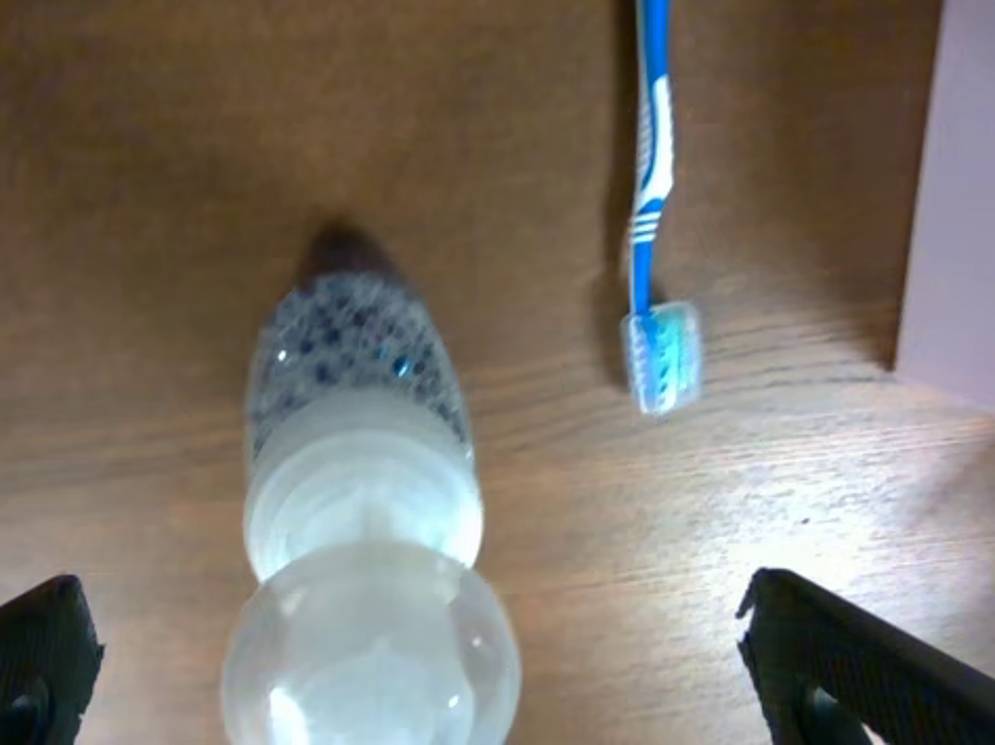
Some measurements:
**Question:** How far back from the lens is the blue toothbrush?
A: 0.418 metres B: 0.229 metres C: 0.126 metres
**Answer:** B

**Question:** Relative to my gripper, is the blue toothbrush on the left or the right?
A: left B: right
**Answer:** B

